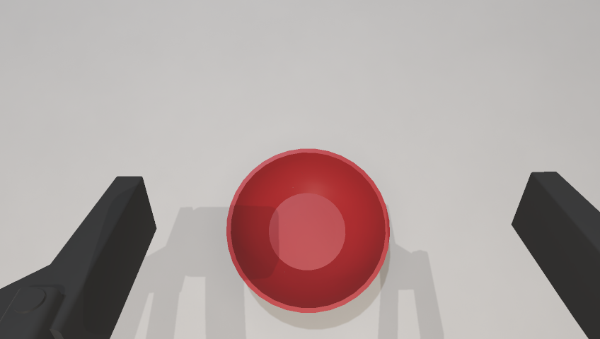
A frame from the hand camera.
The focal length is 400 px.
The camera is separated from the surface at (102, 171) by 31.6 centimeters.
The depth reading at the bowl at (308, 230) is 30.2 centimeters.
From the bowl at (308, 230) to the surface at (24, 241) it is 21.5 centimeters.
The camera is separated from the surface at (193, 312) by 29.2 centimeters.
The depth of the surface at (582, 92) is 33.3 centimeters.
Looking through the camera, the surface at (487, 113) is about 32.8 centimeters away.
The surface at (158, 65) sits 33.8 centimeters from the camera.
